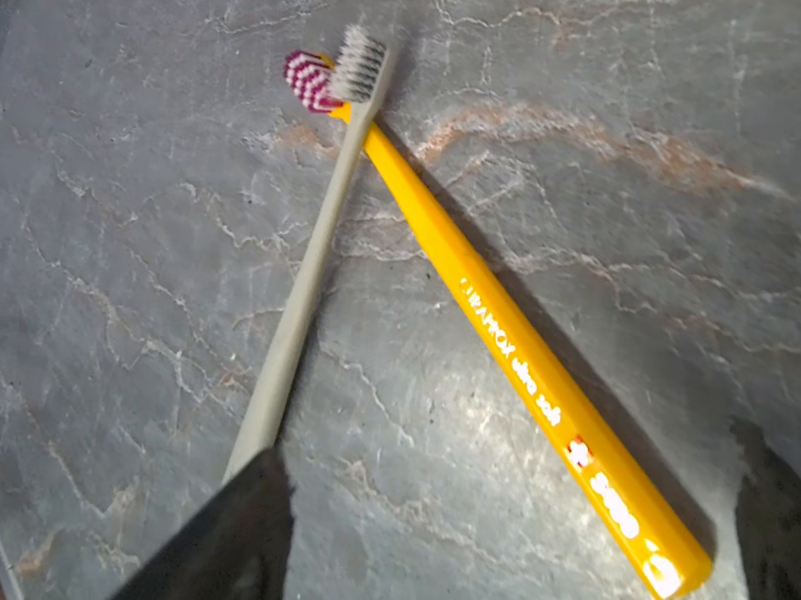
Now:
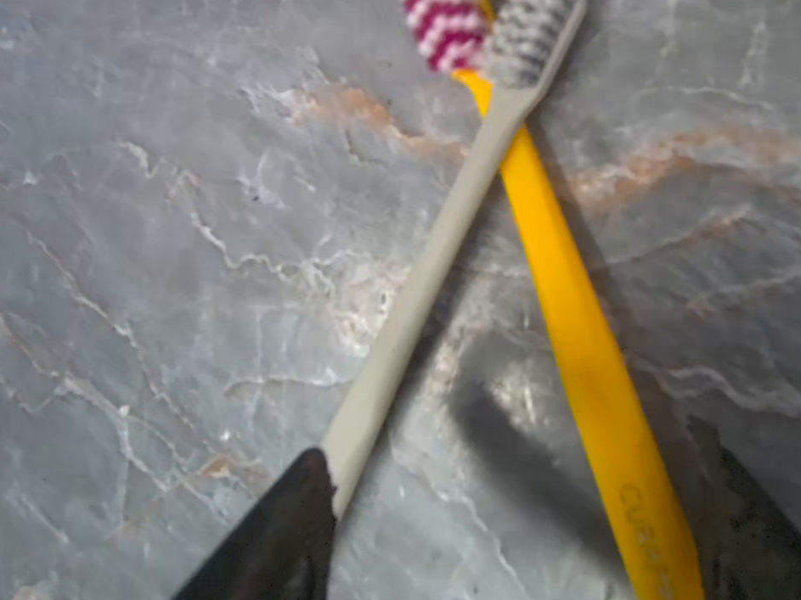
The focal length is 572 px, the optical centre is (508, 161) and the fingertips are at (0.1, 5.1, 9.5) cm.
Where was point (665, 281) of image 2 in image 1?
[451, 204]
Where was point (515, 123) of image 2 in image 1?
[368, 125]
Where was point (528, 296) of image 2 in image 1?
[386, 229]
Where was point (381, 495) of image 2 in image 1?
[314, 374]
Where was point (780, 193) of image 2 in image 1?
[502, 140]
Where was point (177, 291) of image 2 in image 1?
[209, 269]
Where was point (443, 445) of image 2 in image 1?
[345, 332]
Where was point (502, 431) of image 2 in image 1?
[375, 316]
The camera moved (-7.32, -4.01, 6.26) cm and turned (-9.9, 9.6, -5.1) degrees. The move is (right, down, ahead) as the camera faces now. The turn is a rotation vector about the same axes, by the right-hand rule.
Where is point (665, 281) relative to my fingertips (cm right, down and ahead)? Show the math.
Match in image 1: (451, 204)
Lens distortion: small
With the camera's turn undone = (451, 204) rotated by (9.9, -9.6, 5.1) degrees = (352, 95)
Shift in x = 352 - 665 = -313 px
Pixels from centre = 352 - 508 = -156 px
Depth = (focal length · move right - pixels from centre · move ahead) / shift = (572 · (-7.32) - (-156) · 6.26) / (-313) = (-4187.04 - (-976.56)) / (-313) = -3210.48 / (-313) = 10.3 cm
Right of the camera ≈ 2.8 cm
Down from the camera ≈ 2.0 cm
From the fingertips = (right, down, depth) - fingertips = (2.8, 2.0, 10.3) - (0.1, 5.1, 9.5) = (2.7, -3.1, 0.8) cm
Would closing now pinch that exact spot? no
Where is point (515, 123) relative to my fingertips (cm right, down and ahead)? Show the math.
Match in image 1: (368, 125)
Lens distortion: small
With the camera's turn undone = (368, 125) rotated by (9.9, -9.6, 5.1) degrees = (264, 0)
Shift in x = 264 - 515 = -251 px
Pixels from centre = 264 - 508 = -244 px
Depth = (focal length · move right - pixels from centre · move ahead) / shift = (572 · (-7.32) - (-244) · 6.26) / (-251) = (-4187.04 - (-1527.44)) / (-251) = -2659.6 / (-251) = 10.6 cm
Right of the camera = (x - centre x) · depth / focal length = (515 - 508) · 10.6 / 572 = 0.1 cm
Down from the camera = (y - centre y) · depth / focal length = (123 - 161) · 10.6 / 572 = -0.7 cm
From the fingertips = (right, down, depth) - fingertips = (0.1, -0.7, 10.6) - (0.1, 5.1, 9.5) = (0.0, -5.8, 1.1) cm
Would closing now pinch that exact spot? no
